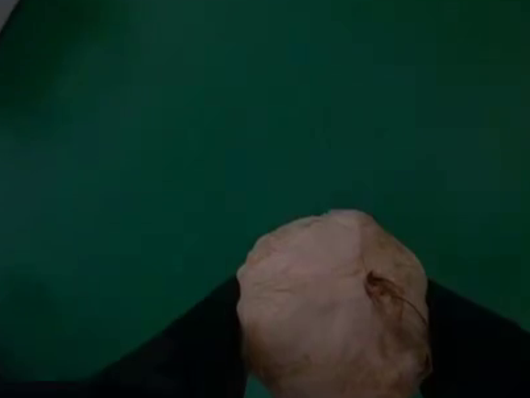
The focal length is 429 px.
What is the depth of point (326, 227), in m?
0.089
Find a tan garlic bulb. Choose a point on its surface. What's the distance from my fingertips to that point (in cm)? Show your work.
Where the fingertips would meet: pixel (331, 295), depth ~ 11.0 cm
Tan garlic bulb: pixel (331, 315), depth ~ 7.8 cm
Ahead = object depth - fingertip depth = 7.8 - 11.0 = -3.2 cm
Right of the fingertips ~ -0.3 cm
Down from the fingertips ~ -0.2 cm
Distance = sqrt(ahead**2 + right**2 + down**2) = sqrt((-3.2)**2 + (-0.3)**2 + (-0.2)**2) = 3.2 cm
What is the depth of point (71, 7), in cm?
25.7
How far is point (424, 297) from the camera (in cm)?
9.0
